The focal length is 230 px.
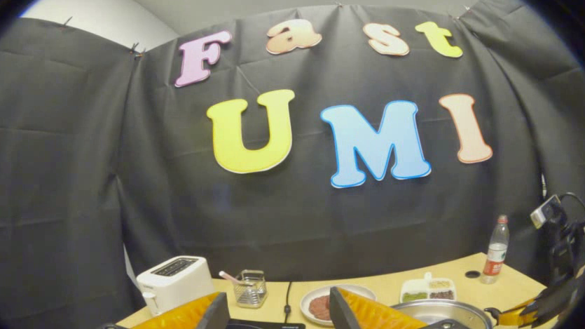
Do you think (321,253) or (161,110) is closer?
(321,253)

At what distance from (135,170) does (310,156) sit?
0.780 metres

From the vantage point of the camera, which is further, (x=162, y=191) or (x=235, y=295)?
(x=162, y=191)

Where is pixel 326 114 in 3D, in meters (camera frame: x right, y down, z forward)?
(0.128, -0.211, 0.809)

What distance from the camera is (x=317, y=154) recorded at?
79.2 centimetres

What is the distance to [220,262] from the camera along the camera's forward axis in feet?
2.532

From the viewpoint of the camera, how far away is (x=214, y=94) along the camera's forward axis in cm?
89.1

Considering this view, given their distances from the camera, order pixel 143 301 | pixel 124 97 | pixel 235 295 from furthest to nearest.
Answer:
pixel 124 97 > pixel 143 301 > pixel 235 295

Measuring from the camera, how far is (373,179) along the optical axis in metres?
0.756

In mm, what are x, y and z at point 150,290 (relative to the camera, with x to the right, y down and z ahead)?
(-349, 344, 387)

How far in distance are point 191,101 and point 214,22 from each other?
226.6 centimetres

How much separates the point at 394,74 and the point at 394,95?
0.120 metres

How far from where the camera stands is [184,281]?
464 mm

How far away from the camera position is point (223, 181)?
0.808 meters

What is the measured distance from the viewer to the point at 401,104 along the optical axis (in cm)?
78.9

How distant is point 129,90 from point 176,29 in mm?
2114

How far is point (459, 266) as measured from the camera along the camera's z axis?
55.2 centimetres

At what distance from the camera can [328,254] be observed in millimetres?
734

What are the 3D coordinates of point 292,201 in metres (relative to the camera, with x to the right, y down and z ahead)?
(0.001, 0.148, 0.779)

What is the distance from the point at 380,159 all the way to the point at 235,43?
92.2 cm

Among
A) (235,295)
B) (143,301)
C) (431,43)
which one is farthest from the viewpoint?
(431,43)

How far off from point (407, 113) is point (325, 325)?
0.854 metres
